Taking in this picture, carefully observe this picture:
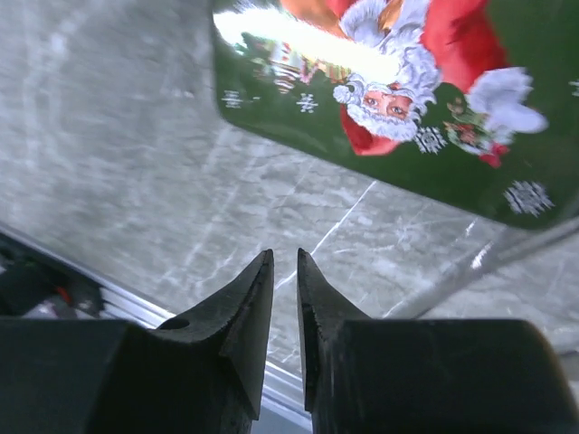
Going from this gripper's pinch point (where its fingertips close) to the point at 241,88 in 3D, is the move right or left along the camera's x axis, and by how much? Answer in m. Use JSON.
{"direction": "left", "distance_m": 0.021}

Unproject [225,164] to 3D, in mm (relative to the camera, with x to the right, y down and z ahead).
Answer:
(-53, -39, 268)

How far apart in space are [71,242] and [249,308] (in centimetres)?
42.4

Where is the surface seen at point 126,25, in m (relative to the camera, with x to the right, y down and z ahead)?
(-0.117, -0.130, 0.241)

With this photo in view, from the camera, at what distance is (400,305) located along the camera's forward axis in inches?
10.64

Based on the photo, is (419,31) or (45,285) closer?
(419,31)

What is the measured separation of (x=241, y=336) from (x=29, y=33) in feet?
1.096

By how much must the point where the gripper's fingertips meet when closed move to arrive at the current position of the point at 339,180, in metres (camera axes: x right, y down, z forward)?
(0.034, -0.042, 0.088)

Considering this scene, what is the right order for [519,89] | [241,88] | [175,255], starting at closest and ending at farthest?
[519,89] → [241,88] → [175,255]

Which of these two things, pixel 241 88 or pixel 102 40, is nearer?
pixel 241 88

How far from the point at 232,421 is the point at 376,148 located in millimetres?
119

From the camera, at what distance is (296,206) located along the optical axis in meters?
0.262

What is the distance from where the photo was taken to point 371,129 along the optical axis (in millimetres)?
152

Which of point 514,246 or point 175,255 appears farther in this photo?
point 175,255

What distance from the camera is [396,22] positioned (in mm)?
125

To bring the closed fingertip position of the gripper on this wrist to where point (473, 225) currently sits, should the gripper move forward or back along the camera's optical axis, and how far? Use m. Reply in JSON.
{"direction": "forward", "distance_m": 0.067}

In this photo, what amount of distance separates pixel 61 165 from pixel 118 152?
0.294ft

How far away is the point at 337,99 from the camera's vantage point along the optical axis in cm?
15.1

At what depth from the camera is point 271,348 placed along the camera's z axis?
366 millimetres

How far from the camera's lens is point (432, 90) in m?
0.132

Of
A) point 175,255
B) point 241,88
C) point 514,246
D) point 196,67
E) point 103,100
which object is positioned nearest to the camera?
point 241,88

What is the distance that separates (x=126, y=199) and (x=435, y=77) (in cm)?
30.0

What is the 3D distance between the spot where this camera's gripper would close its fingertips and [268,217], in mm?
131

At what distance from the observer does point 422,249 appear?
9.37 inches

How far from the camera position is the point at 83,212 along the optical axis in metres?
0.379

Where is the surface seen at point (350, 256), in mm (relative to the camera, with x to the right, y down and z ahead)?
(40, 31, 266)

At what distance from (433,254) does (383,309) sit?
0.224 feet
